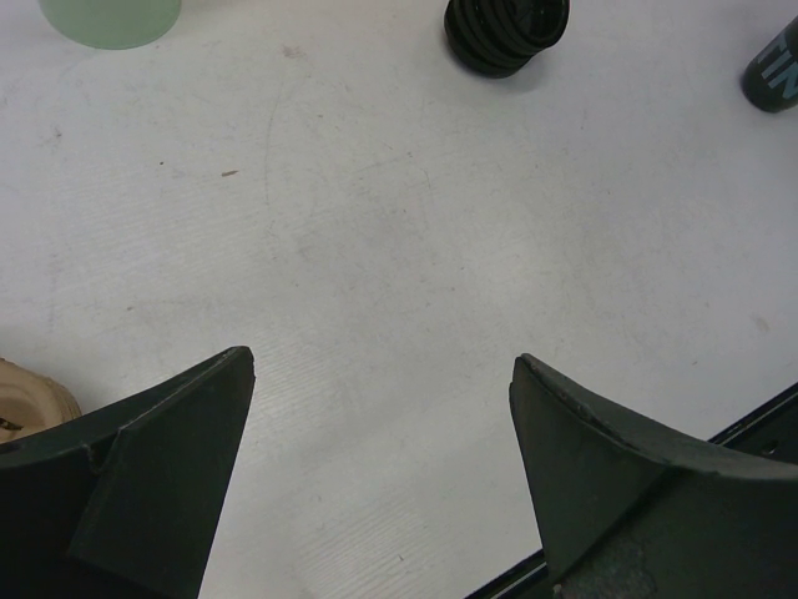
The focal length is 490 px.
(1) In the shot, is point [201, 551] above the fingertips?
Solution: No.
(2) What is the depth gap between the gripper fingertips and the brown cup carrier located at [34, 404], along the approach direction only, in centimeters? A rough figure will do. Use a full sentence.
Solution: Along the tool axis, the brown cup carrier located at [34, 404] sits beyond the tool tip by 3 cm.
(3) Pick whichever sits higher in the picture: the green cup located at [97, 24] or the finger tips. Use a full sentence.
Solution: In the picture, the green cup located at [97, 24] appears higher than the finger tips.
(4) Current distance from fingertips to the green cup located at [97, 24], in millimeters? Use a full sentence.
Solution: Measured from the fingertips, the green cup located at [97, 24] is 378 mm away.
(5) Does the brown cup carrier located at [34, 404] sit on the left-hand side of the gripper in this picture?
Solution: Yes
